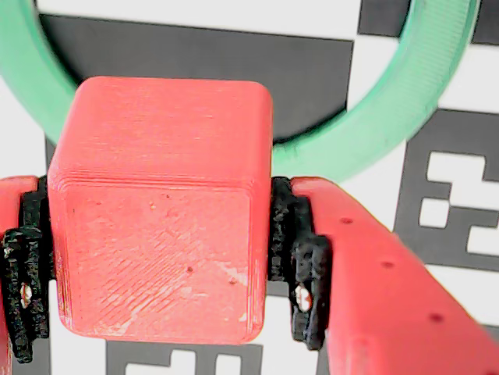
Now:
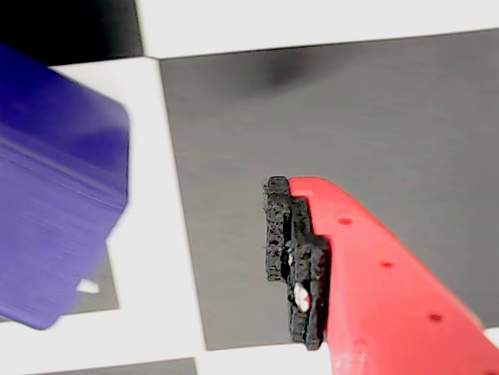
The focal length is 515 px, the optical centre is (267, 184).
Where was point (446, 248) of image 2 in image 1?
out of view
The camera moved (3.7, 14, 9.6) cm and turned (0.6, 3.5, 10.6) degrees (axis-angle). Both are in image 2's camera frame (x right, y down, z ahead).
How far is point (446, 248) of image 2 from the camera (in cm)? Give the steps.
Match in image 1: out of view, so can't triangulate
Estimated depth ≈ 7.3 cm
